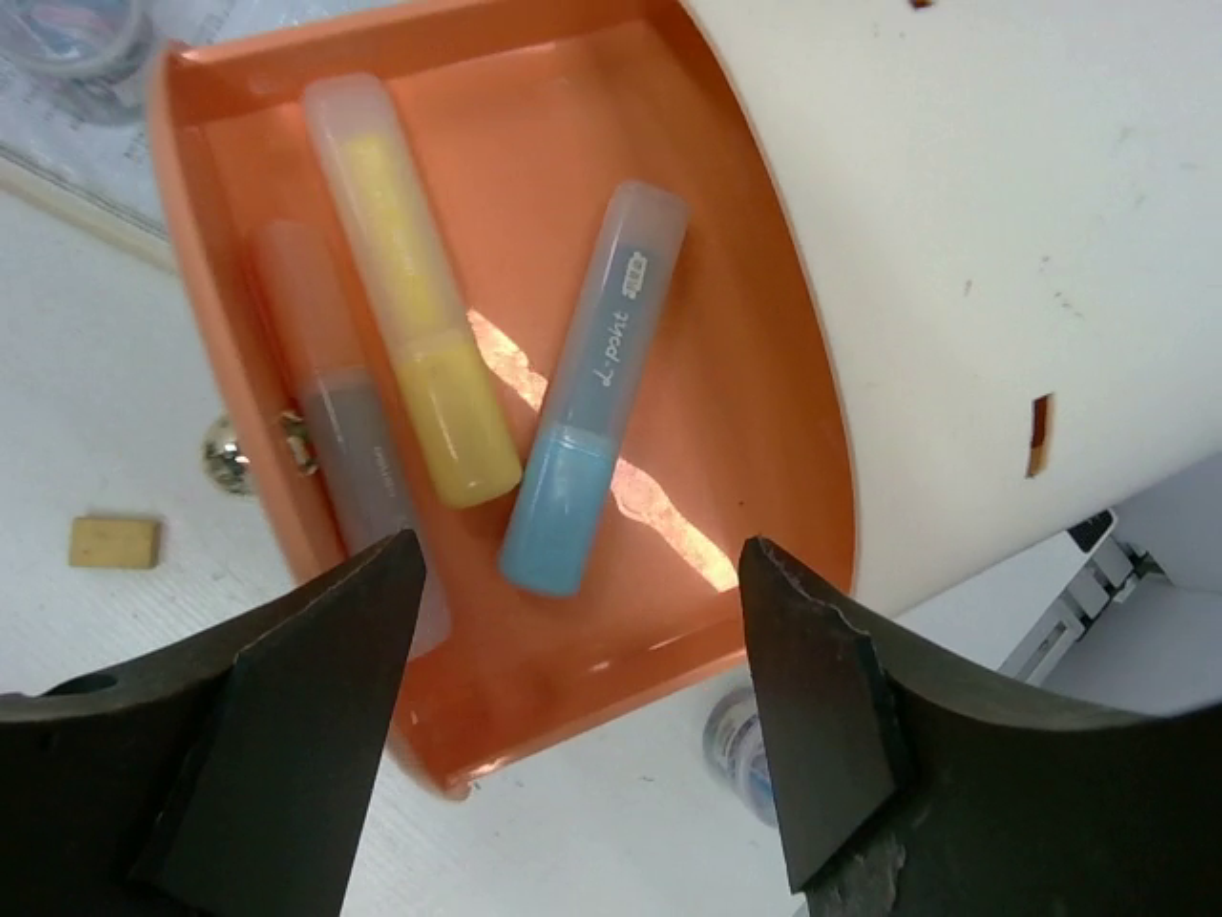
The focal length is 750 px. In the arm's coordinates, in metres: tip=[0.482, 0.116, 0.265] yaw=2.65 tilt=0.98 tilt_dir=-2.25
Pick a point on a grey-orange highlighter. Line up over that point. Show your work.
Grey-orange highlighter: pixel (344, 430)
Where the gripper would land: (535, 543)
Gap right in the picture ≈ -0.048 m
Gap up in the picture ≈ 0.026 m
Picture right, in the arm's axes = (cos(yaw), sin(yaw)) = (cos(2.65), sin(2.65)) = (-0.882, 0.472)
Picture up, in the arm's axes = (-sin(yaw), cos(yaw)) = (-0.472, -0.882)
Move = gap right · picture right + gap up · picture up = -0.048 · (-0.882, 0.472) + 0.026 · (-0.472, -0.882) = (0.030, -0.046) m
New position = tip + move = (0.482, 0.116) + (0.030, -0.046) = (0.512, 0.070) m
Distance to move = √(0.030² + (-0.046)²) = 0.055 m
Lined up already (within 0.02 m)? 0.055 ≥ 0.02, so no
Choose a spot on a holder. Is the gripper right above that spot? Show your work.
Holder: pixel (764, 383)
Where the gripper would land: (535, 543)
Gap right in the picture ≈ 0.071 m
Gap up in the picture ≈ 0.048 m
Picture right, in the arm's axes = (cos(yaw), sin(yaw)) = (cos(2.65), sin(2.65)) = (-0.882, 0.472)
Picture up, in the arm's axes = (-sin(yaw), cos(yaw)) = (-0.472, -0.882)
Move = gap right · picture right + gap up · picture up = 0.071 · (-0.882, 0.472) + 0.048 · (-0.472, -0.882) = (-0.085, -0.009) m
New position = tip + move = (0.482, 0.116) + (-0.085, -0.009) = (0.397, 0.107) m
Distance to move = √((-0.085)² + (-0.009)²) = 0.085 m
Lined up (within 0.02 m)? 0.085 ≥ 0.02, so no
